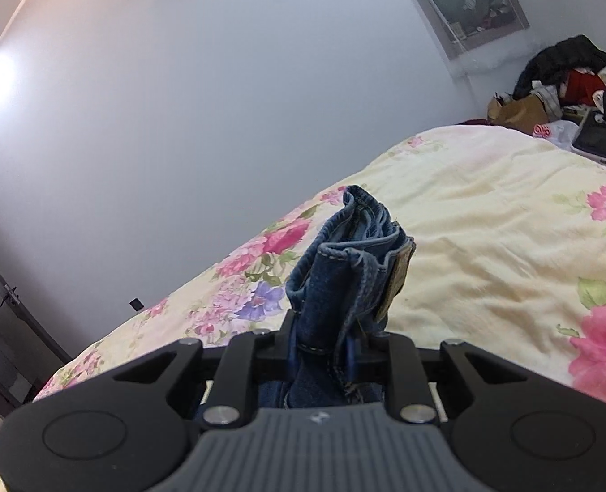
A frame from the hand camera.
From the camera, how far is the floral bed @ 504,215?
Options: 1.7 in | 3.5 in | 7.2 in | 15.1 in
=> 15.1 in
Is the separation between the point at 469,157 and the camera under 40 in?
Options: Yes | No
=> Yes
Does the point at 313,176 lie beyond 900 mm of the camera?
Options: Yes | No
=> Yes
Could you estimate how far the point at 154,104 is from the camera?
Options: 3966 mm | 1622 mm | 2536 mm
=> 1622 mm
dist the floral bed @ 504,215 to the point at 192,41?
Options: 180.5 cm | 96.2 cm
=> 180.5 cm
